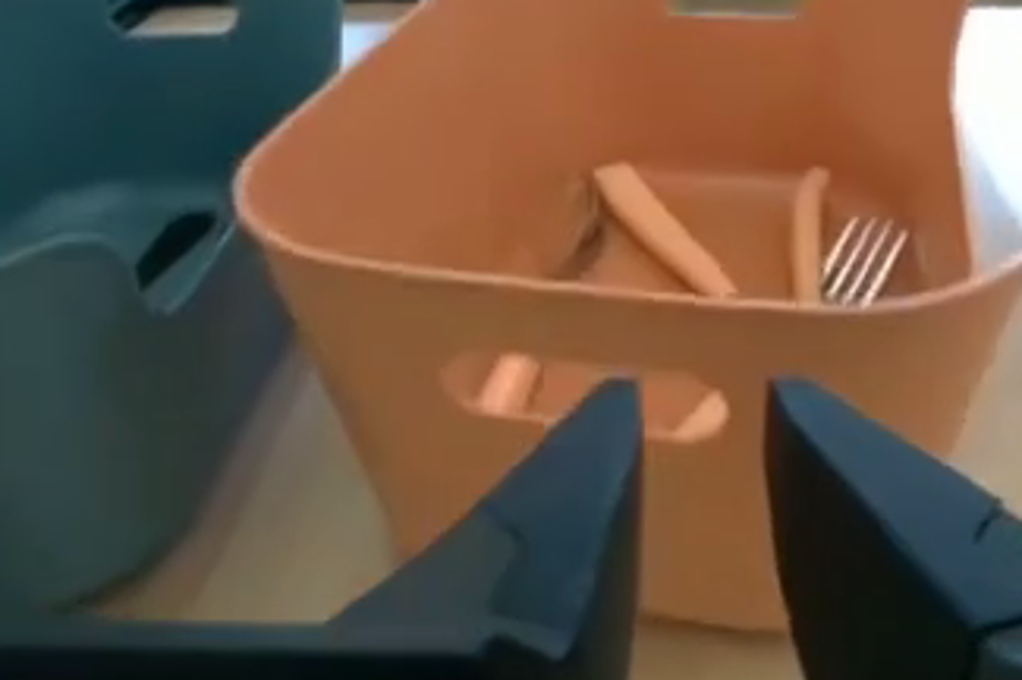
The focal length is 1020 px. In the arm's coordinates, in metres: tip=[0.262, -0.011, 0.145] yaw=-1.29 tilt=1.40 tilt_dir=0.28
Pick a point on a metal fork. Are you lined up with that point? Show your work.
Metal fork: at (863, 256)
Spot straight below the gripper: below the image
Error right in the image ≈ 0.091 m
Error up in the image ≈ 0.270 m
Image right, in the arm's axes = (cos(yaw), sin(yaw)) = (cos(-1.29), sin(-1.29)) = (0.277, -0.961)
Image up, in the arm's axes = (-sin(yaw), cos(yaw)) = (0.961, 0.277)
Move = error right · image right + error up · image up = 0.091 · (0.277, -0.961) + 0.270 · (0.961, 0.277) = (0.285, -0.013) m
Target = tip + move = (0.262, -0.011) + (0.285, -0.013) = (0.547, -0.024) m
Distance to move = √(0.285² + (-0.013)²) = 0.285 m
Lined up (within 0.02 m)? 0.285 ≥ 0.02, so no
